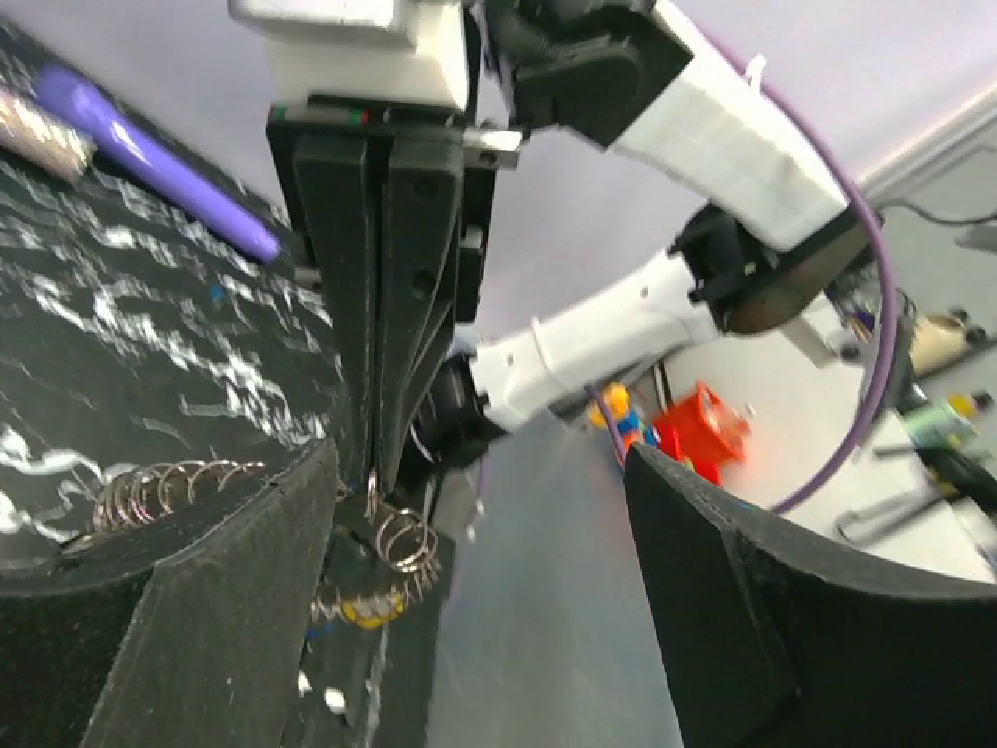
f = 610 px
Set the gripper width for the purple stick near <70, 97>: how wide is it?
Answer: Approx. 36 mm
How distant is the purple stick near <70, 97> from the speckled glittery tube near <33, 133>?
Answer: Approx. 53 mm
